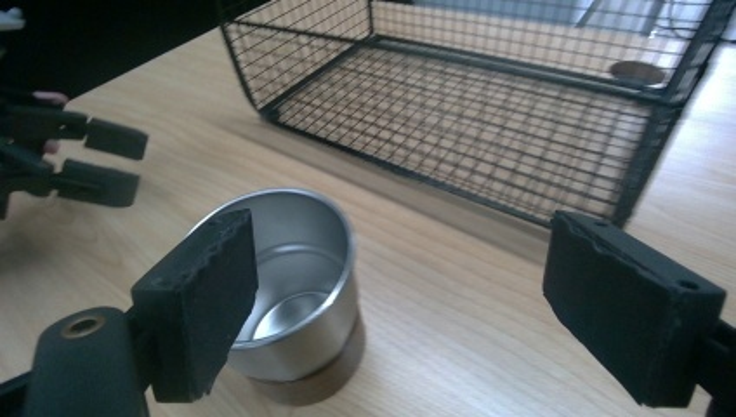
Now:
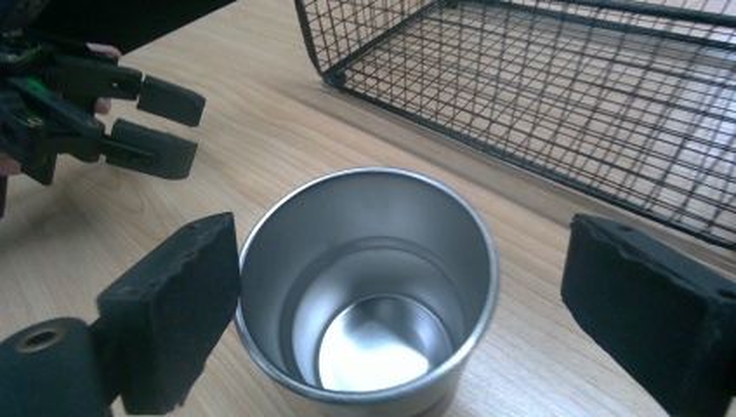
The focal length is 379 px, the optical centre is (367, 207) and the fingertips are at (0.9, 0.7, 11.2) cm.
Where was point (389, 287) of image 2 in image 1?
[308, 286]
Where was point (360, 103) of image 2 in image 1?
[292, 135]
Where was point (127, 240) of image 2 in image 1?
[83, 267]
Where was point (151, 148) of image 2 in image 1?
[99, 181]
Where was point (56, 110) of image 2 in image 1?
[8, 153]
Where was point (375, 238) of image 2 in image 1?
[288, 244]
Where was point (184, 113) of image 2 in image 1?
[129, 149]
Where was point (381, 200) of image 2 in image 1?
[286, 213]
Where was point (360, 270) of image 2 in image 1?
[281, 273]
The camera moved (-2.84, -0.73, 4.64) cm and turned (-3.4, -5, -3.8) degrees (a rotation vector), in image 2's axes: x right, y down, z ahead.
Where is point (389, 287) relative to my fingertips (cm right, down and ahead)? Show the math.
Match in image 1: (308, 286)
Lens distortion: small
Without the rotation = (308, 286) rotated by (3.4, 5, 3.8) degrees = (338, 259)
Parallax in x = 338 - 389 = -51 px
Pixels from centre = 338 - 367 = -29 px
Depth = (focal length * move right - pixels from centre * move ahead) / parallax = (379 * (-2.84) - (-29) * 4.64) / (-51) = (-1076.36 - (-134.56)) / (-51) = -941.8 / (-51) = 18.5 cm
Right of the camera = (x - centre x) * depth / focal length = (389 - 367) * 18.5 / 379 = 1.1 cm
Down from the camera = (y - centre y) * depth / focal length = (287 - 207) * 18.5 / 379 = 3.9 cm
From the fingertips = (right, down, depth) - fingertips = (1.1, 3.9, 18.5) - (0.9, 0.7, 11.2) = (0.2, 3.2, 7.3) cm
If I closed now, would that point be between the fingertips? no
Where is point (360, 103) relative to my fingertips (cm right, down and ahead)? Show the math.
Match in image 1: (292, 135)
Lens distortion: small
Without the rotation = (292, 135) rotated by (3.4, 5, 3.8) degrees = (331, 109)
Parallax in x = 331 - 360 = -29 px
Pixels from centre = 331 - 367 = -36 px
Depth = (focal length * move right - pixels from centre * move ahead) / parallax = (379 * (-2.84) - (-36) * 4.64) / (-29) = (-1076.36 - (-167.04)) / (-29) = -909.32 / (-29) = 31.4 cm
Right of the camera = (x - centre x) * depth / focal length = (360 - 367) * 31.4 / 379 = -0.6 cm
Down from the camera = (y - centre y) * depth / focal length = (103 - 207) * 31.4 / 379 = -8.6 cm
From the fingertips = (right, down, depth) - fingertips = (-0.6, -8.6, 31.4) - (0.9, 0.7, 11.2) = (-1.5, -9.3, 20.2) cm
If I closed now, would that point be between the fingertips? no
